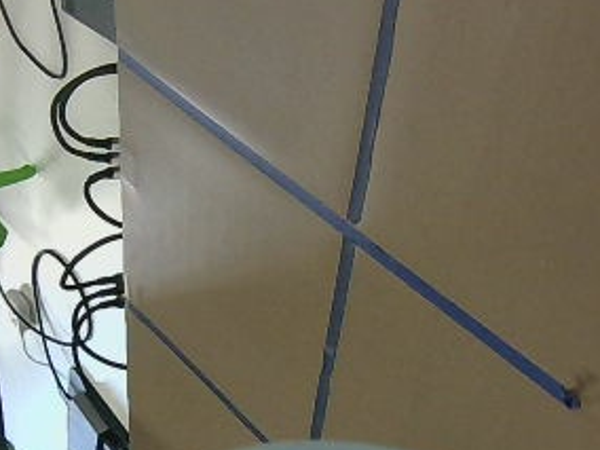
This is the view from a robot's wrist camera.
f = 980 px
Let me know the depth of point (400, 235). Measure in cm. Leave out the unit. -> 52.8
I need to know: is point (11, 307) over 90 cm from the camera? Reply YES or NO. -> YES
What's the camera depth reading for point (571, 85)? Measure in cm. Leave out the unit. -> 41.2
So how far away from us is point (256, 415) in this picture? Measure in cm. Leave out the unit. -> 73.5
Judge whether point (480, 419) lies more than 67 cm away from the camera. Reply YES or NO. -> NO
